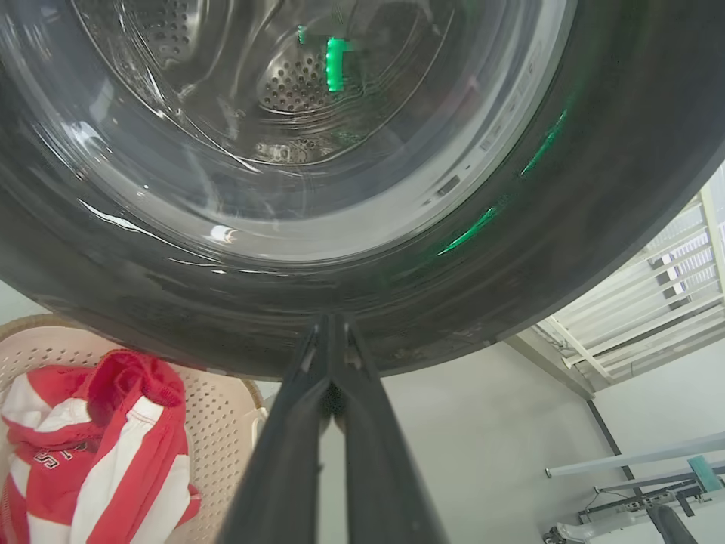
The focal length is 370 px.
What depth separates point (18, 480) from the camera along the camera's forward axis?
0.299 metres

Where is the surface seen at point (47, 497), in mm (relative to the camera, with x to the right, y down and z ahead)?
(-272, 197, 289)

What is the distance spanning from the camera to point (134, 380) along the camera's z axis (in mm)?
337

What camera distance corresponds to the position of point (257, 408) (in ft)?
1.434

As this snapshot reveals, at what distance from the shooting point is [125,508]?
0.285m

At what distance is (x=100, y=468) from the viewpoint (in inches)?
11.43

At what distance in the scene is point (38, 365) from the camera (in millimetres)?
331

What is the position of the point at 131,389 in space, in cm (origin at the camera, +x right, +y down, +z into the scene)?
(-21.8, 11.2, 33.0)

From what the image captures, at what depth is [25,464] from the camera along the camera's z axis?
305 mm

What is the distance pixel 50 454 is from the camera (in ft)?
1.001

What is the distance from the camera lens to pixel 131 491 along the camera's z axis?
289 mm
